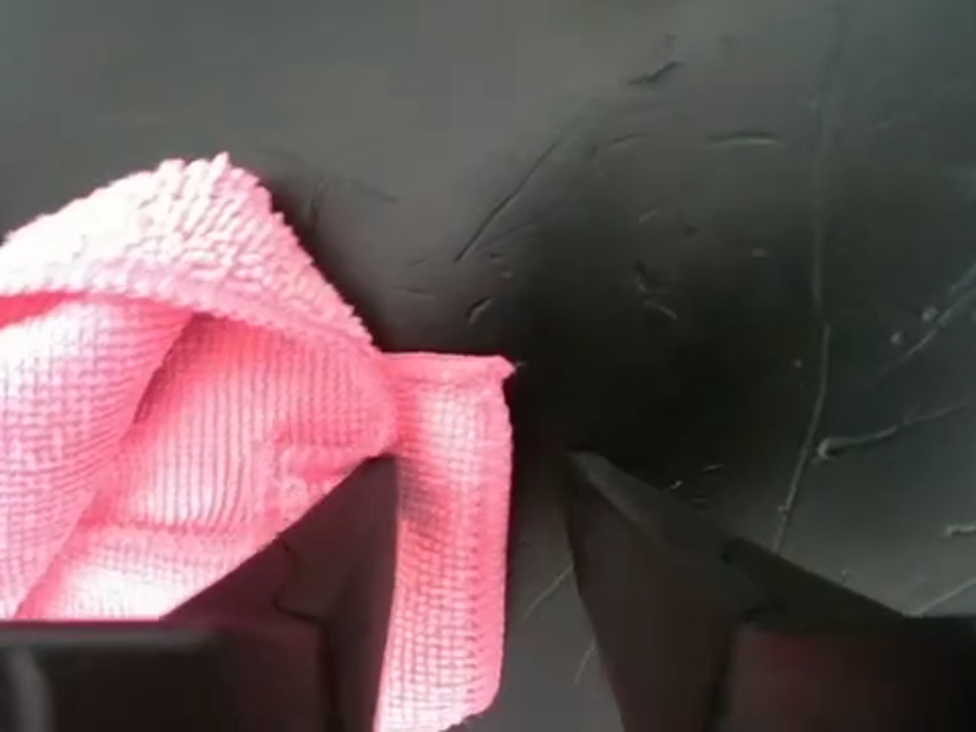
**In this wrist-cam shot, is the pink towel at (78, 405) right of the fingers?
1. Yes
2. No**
2. No

